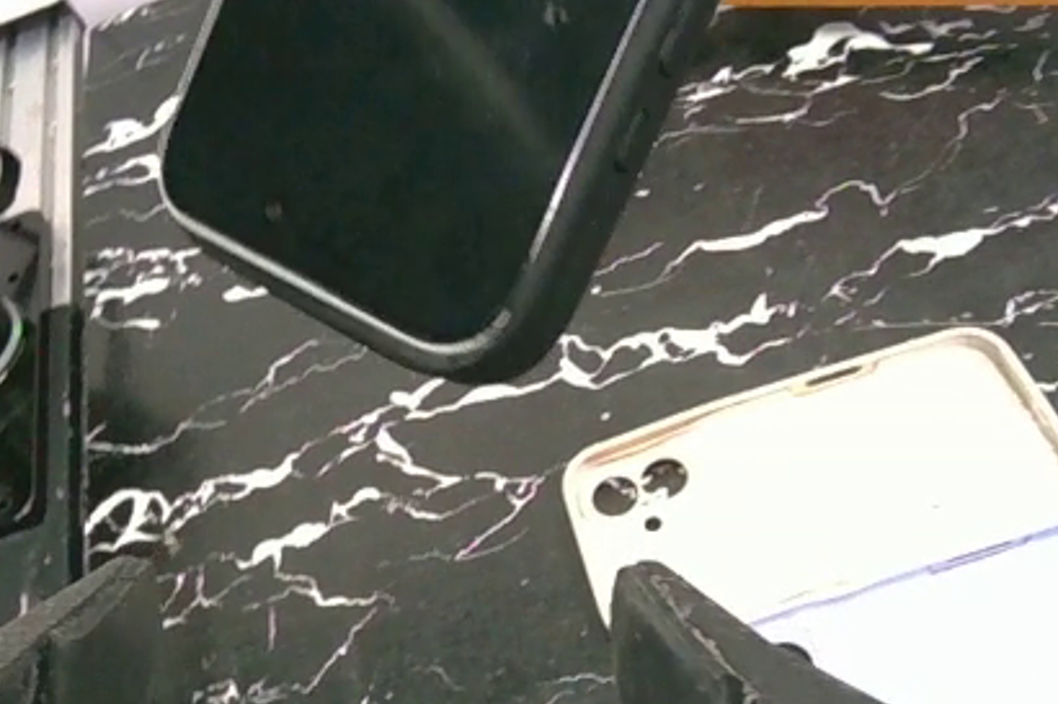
### How far away from the viewer does the phone at pixel (x=463, y=11) sit (centimeters)? Number only.
14.1

### How far away does the beige case at pixel (x=896, y=457) sit from the point where this was shot (centimeters)? Number only.
35.7

### How far does the black case at pixel (x=501, y=354) sit from the phone at pixel (x=463, y=11) (centimeters)? Number only.
4.4

### The beige case at pixel (x=896, y=457): how long (centimeters)? Number only.
15.4

